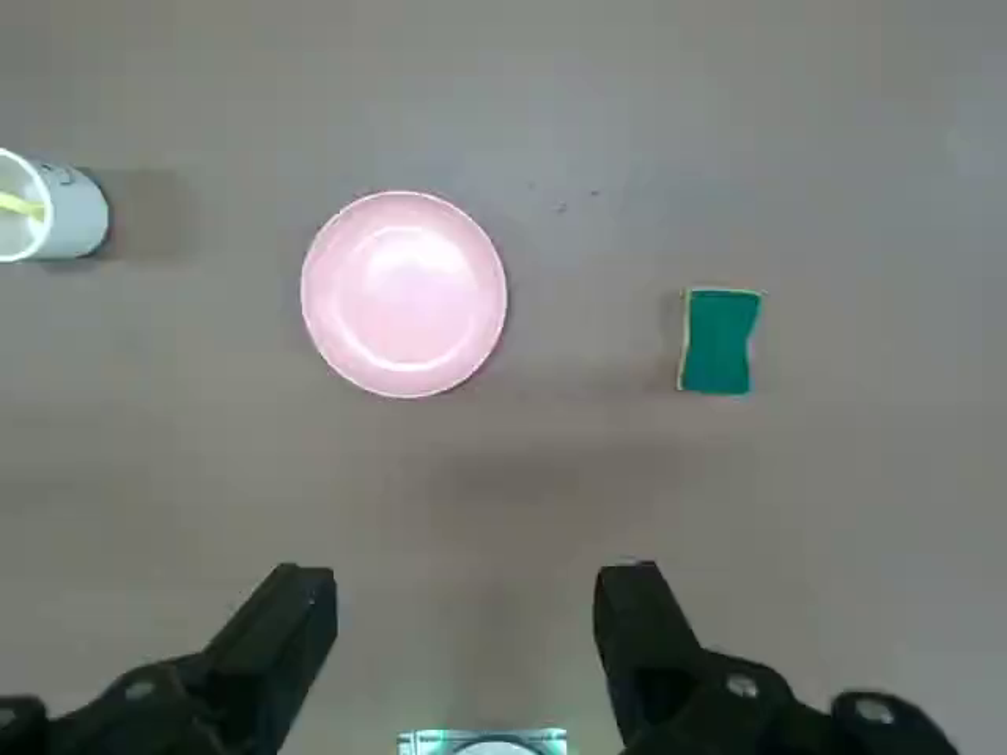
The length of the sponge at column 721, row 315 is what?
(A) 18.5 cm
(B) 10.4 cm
B
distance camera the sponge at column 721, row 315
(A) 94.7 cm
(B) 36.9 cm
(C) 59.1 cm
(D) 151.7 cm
C
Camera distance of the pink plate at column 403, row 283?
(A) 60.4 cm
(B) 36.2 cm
A
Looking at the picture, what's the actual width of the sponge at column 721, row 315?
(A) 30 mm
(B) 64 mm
B
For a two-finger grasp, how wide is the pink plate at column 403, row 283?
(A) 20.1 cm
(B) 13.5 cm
A
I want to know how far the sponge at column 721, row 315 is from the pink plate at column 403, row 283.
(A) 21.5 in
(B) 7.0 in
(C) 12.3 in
C
